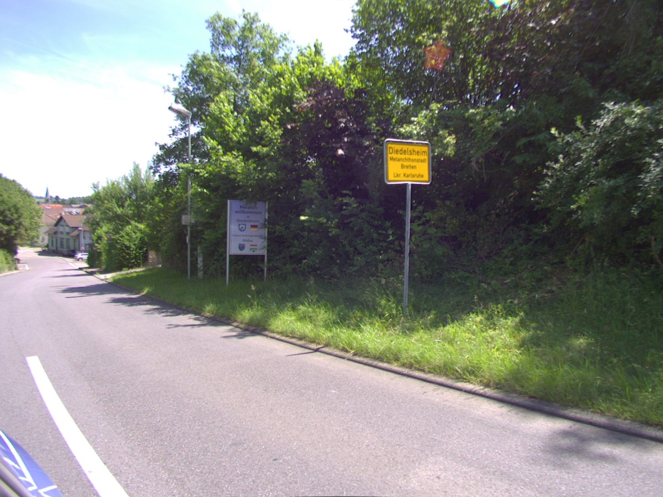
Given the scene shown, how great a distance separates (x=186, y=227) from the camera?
1725 cm

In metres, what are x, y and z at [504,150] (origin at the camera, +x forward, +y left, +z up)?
(8.47, -3.59, 1.97)

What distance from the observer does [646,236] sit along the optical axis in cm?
523

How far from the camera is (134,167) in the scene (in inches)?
1284

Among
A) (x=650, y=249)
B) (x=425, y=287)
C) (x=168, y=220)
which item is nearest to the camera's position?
(x=650, y=249)

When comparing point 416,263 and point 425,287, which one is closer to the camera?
point 425,287

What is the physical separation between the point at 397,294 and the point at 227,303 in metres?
4.37

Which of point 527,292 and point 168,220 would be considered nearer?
point 527,292

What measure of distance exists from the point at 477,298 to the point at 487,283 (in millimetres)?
490

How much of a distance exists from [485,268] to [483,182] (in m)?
2.43

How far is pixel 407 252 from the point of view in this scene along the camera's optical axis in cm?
943

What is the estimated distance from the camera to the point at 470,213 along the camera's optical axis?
9.11 metres

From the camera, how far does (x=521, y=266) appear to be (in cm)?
732

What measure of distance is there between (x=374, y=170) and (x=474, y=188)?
7.59 feet

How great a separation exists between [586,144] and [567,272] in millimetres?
1965

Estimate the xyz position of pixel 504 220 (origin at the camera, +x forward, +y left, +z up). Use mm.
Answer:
(8135, -3450, 534)

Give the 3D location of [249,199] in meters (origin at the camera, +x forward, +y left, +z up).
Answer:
(11.40, 2.25, 1.30)

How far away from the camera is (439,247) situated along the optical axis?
25.4 feet

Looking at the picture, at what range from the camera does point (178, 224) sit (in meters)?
16.6

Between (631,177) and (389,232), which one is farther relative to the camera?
(389,232)

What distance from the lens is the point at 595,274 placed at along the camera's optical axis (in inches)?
241

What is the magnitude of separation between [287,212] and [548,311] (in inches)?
303

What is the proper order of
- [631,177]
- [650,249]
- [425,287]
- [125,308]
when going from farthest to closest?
[125,308] > [425,287] > [650,249] > [631,177]
